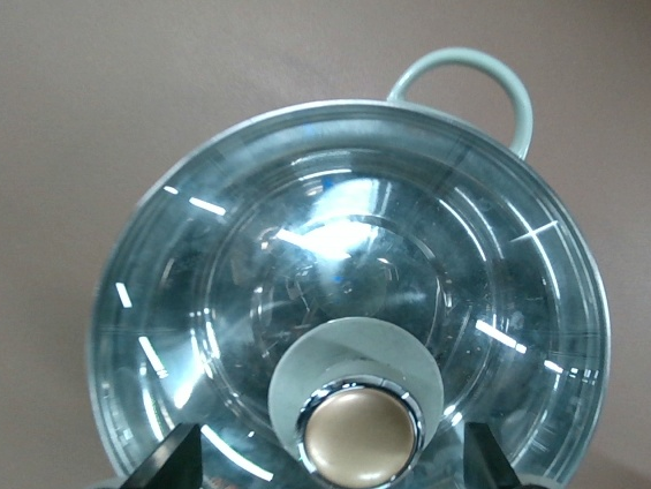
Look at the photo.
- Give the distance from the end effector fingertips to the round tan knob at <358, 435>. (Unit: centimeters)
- Approximately 1.8 centimeters.
